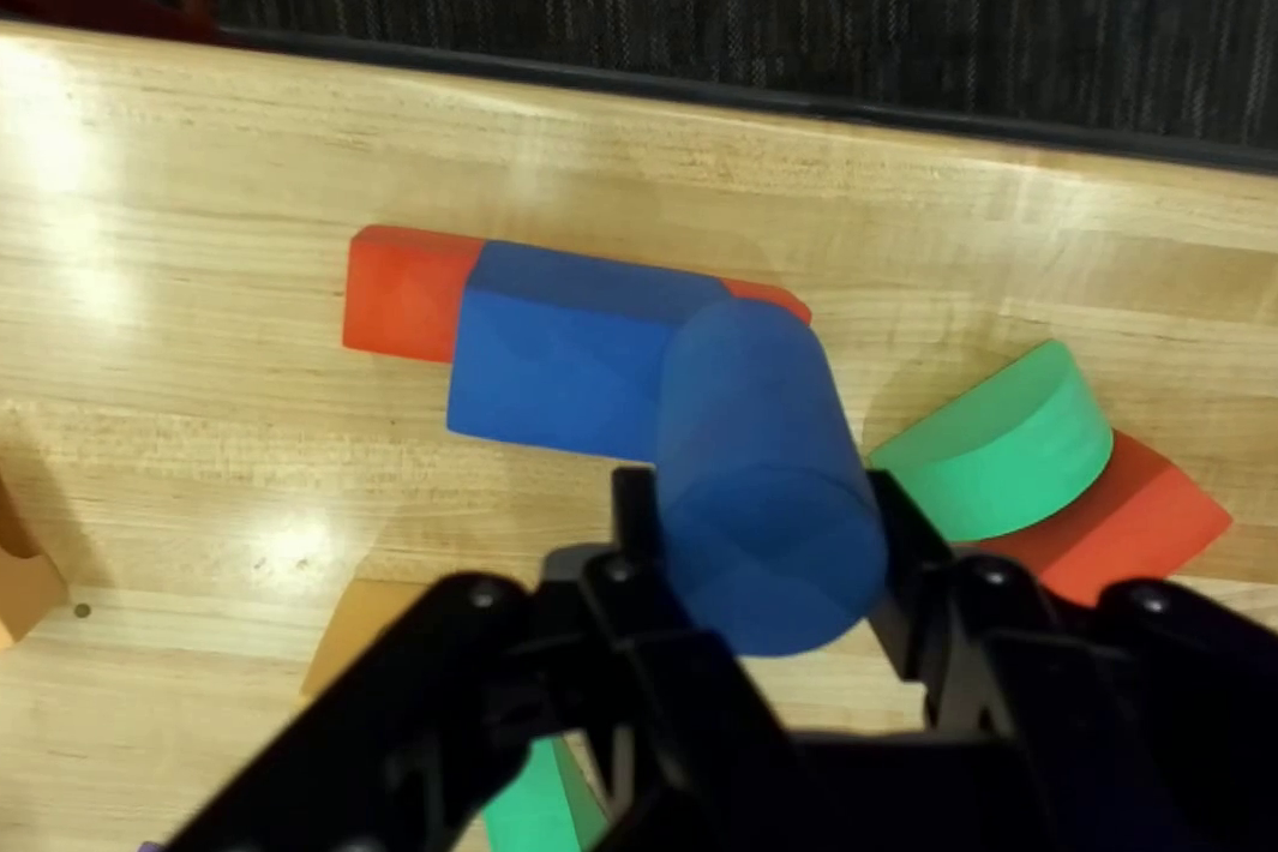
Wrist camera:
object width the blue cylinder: 3.5 cm.
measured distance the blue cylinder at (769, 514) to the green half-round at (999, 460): 19.3 cm.
